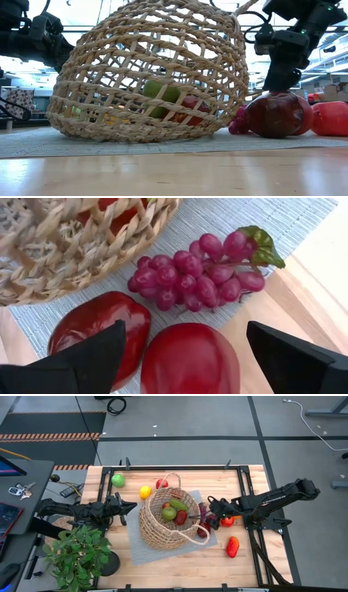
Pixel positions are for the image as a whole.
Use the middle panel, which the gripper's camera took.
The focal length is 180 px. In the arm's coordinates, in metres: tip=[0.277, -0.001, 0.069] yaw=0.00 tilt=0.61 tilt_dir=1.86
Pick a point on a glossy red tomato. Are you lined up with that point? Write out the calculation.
Glossy red tomato: pixel (189, 358)
Where the gripper would land if it went straight down: (192, 328)
Gap right in the image ≈ -0.001 m
Gap up in the image ≈ -0.020 m
Image right, in the arm's axes = (cos(yaw), sin(yaw)) = (cos(0.00), sin(0.00)) = (1.000, 0.000)
Image up, in the arm's axes = (-sin(yaw), cos(yaw)) = (0.000, 1.000)
Move = gap right × image right + gap up × image up = -0.001 × (1.000, 0.000) + (-0.020) × (0.000, 1.000) = (-0.001, -0.020) m
Target = tip + move = (0.277, -0.001) + (-0.001, -0.020) = (0.276, -0.021) m
Length of the move = √((-0.001)² + (-0.020)²) = 0.02002 m
Lined up (within 0.02 m)? 0.02002 ≥ 0.02, so no
